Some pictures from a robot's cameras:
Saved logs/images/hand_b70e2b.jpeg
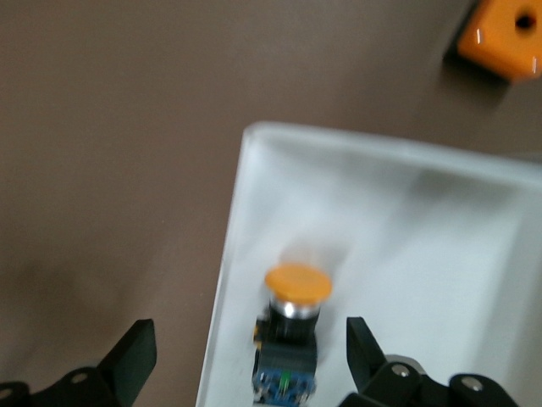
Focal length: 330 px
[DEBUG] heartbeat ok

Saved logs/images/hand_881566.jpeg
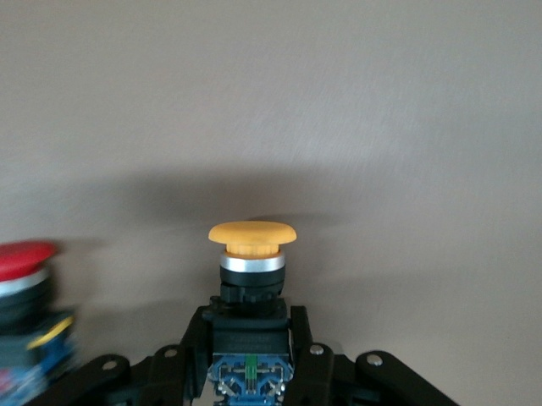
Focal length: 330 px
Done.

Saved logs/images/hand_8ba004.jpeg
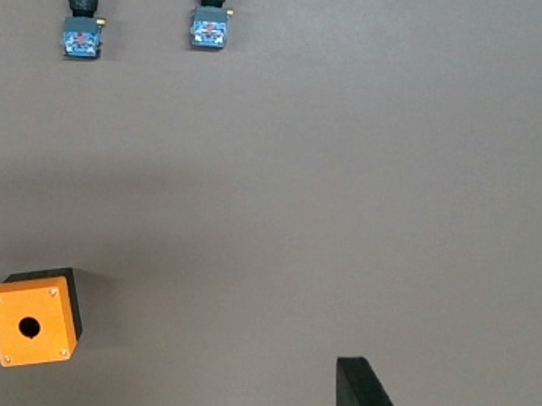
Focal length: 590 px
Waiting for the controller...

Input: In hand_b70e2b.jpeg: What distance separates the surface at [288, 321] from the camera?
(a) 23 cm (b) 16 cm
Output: (a)
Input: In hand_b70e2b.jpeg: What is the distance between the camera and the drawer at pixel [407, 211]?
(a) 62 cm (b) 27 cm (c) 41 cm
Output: (b)
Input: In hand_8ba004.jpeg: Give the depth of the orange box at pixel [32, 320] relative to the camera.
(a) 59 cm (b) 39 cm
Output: (a)
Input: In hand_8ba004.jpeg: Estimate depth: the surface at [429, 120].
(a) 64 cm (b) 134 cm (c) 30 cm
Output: (a)
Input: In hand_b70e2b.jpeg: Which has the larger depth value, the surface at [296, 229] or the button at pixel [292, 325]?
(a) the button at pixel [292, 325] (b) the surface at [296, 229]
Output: (b)
